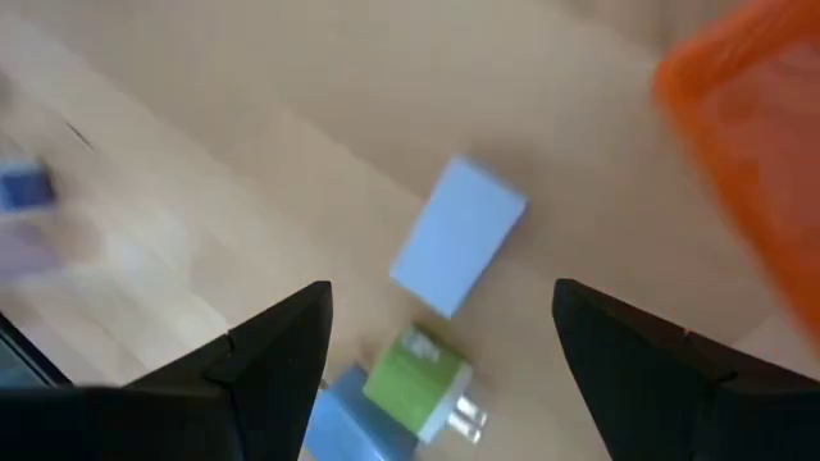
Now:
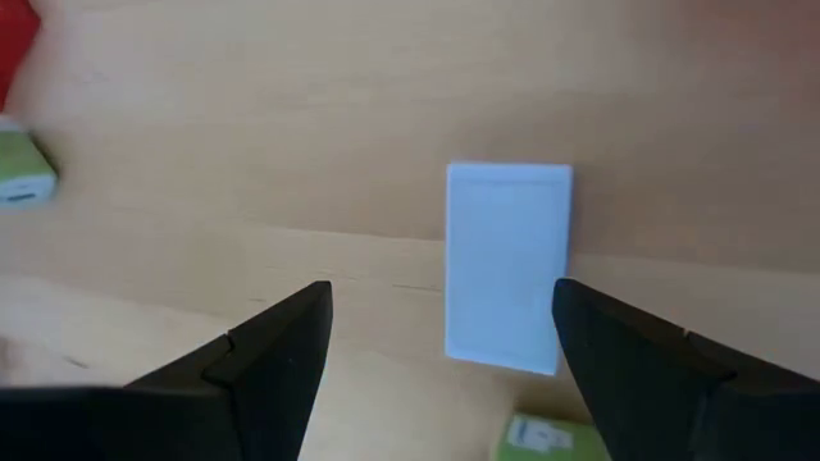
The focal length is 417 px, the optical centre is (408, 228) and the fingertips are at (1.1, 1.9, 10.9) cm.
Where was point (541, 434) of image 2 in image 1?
[421, 344]
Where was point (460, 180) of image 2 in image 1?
[455, 175]
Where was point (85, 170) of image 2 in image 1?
out of view
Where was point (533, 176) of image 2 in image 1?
[499, 197]
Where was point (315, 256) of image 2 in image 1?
[329, 166]
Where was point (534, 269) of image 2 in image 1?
[471, 254]
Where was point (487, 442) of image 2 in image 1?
[384, 335]
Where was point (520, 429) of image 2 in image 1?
[411, 336]
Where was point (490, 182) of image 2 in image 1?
[473, 185]
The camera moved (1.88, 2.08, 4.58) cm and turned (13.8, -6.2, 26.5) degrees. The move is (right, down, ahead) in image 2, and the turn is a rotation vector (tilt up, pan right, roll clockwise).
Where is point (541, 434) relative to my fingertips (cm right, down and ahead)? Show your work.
In image 1: (421, 344)
Lens distortion: small, but there's too little parallax to triangulate reliably
Depth by eye ≈ 12.6 cm
Right of the camera = (x - centre x) * depth / focal length = (541 - 408) * 12.6 / 417 = 4.0 cm
Down from the camera = (y - centre y) * depth / focal length = (434 - 228) * 12.6 / 417 = 6.2 cm
From the fingertips = (right, down, depth) - fingertips = (4.0, 6.2, 12.6) - (1.1, 1.9, 10.9) = (2.9, 4.3, 1.7) cm
Between the fingers? no
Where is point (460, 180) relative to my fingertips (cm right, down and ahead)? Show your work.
In image 1: (455, 175)
Lens distortion: small
Corrected for the turn = (455, 175) rotated by (-13.8, 6.2, -26.5) degrees = (493, 246)
Disparity in y = 246 - 180 = 66 px
Pixels from centre = 246 - 228 = 18 px
Depth = (focal length * move down - pixels from centre * move ahead) / disparity = (417 * 2.08 - 18 * 4.58) / 66 = (867.36 - 82.44) / 66 = 784.92 / 66 = 11.9 cm
Right of the camera = (x - centre x) * depth / focal length = (460 - 408) * 11.9 / 417 = 1.5 cm
Down from the camera = (y - centre y) * depth / focal length = (180 - 228) * 11.9 / 417 = -1.4 cm
From the fingertips = (right, down, depth) - fingertips = (1.5, -1.4, 11.9) - (1.1, 1.9, 10.9) = (0.4, -3.3, 1.0) cm
Between the fingers? no
